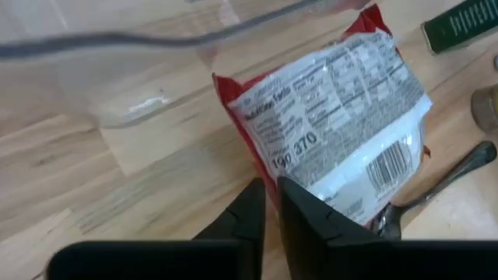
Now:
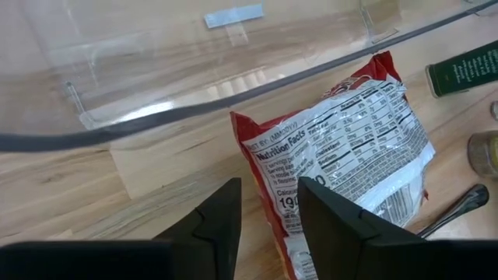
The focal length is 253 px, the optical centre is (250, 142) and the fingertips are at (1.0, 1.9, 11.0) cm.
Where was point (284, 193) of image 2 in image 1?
[275, 153]
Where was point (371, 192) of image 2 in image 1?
[365, 146]
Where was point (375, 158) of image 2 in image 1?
[367, 111]
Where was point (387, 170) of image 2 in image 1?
[380, 123]
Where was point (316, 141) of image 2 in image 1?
[303, 97]
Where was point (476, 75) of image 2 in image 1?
[474, 25]
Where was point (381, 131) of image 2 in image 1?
[371, 83]
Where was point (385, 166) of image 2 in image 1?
[378, 119]
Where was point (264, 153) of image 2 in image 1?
[250, 113]
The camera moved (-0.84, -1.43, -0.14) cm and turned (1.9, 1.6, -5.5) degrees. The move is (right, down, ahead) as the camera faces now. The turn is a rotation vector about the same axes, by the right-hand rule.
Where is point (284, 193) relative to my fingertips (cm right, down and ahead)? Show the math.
In image 1: (275, 153)
Lens distortion: small
Without the rotation = (275, 153) rotated by (-1.9, -1.6, 5.5) degrees = (266, 163)
Parallax in y = 163 - 193 = -30 px
Pixels from centre = 163 - 142 = 21 px
Depth = (focal length × move down - pixels from centre × move ahead) / parallax = (253 × (-1.43) - 21 × (-0.14)) / (-30) = (-361.79 - (-2.94)) / (-30) = -358.85 / (-30) = 12.0 cm
Right of the camera = (x - centre x) × depth / focal length = (284 - 250) × 12.0 / 253 = 1.6 cm
Down from the camera = (y - centre y) × depth / focal length = (193 - 142) × 12.0 / 253 = 2.4 cm
Offset = (right, down, depth) - fingertips = (1.6, 2.4, 12.0) - (1.0, 1.9, 11.0) = (0.6, 0.5, 1.0) cm
Between the fingers? maybe
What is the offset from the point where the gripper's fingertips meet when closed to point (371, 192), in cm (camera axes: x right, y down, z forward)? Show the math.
In image 1: (365, 146)
Lens distortion: small
Without the rotation = (365, 146) rotated by (-1.9, -1.6, 5.5) degrees = (355, 165)
Parallax in y = 165 - 192 = -27 px
Pixels from centre = 165 - 142 = 23 px
Depth = (focal length × move down - pixels from centre × move ahead) / parallax = (253 × (-1.43) - 23 × (-0.14)) / (-27) = (-361.79 - (-3.22)) / (-27) = -358.57 / (-27) = 13.3 cm
Right of the camera = (x - centre x) × depth / focal length = (371 - 250) × 13.3 / 253 = 6.4 cm
Down from the camera = (y - centre y) × depth / focal length = (192 - 142) × 13.3 / 253 = 2.6 cm
Offset = (right, down, depth) - fingertips = (6.4, 2.6, 13.3) - (1.0, 1.9, 11.0) = (5.4, 0.7, 2.3) cm
Between the fingers? no
